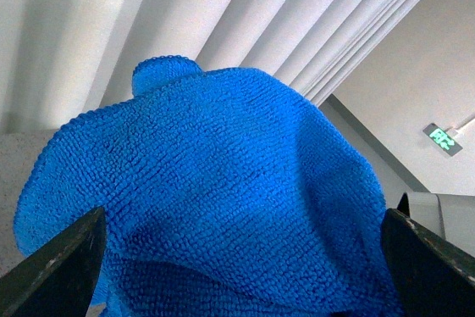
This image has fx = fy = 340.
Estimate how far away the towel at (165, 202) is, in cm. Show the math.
Actual span ≈ 12.5 cm
Endpoints: (19, 202), (384, 202)
Span in pixels = 384 − 19 = 365 px
Depth = focal length × actual span / span in pixels = 340 × 12.5 / 365 = 11.6 cm
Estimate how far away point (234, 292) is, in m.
0.104
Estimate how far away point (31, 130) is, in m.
0.585
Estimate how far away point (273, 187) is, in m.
0.120
